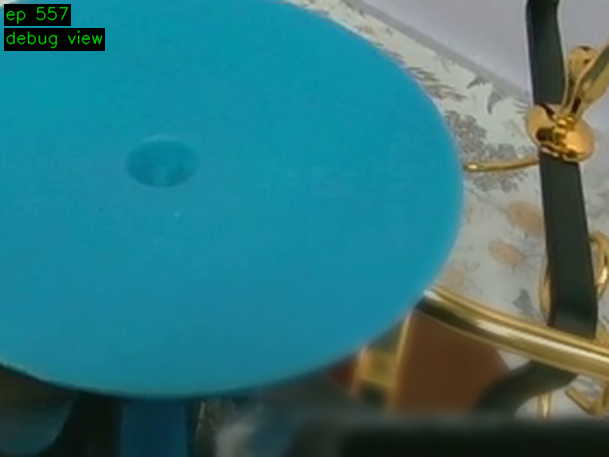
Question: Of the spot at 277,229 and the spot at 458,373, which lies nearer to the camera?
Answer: spot at 277,229

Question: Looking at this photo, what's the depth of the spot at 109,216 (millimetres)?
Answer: 91

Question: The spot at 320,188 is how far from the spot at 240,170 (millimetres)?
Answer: 9

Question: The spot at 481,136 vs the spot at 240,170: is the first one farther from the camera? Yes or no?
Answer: Yes

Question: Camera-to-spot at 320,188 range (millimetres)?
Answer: 99

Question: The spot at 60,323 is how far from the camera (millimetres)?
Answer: 80

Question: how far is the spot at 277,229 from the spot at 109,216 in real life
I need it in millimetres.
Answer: 18

